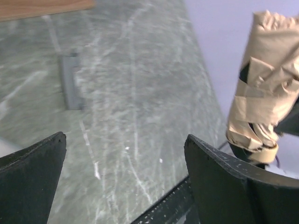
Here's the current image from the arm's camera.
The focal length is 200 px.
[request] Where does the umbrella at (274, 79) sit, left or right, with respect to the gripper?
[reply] Right
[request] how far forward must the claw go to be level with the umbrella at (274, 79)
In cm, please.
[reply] 7.0 centimeters
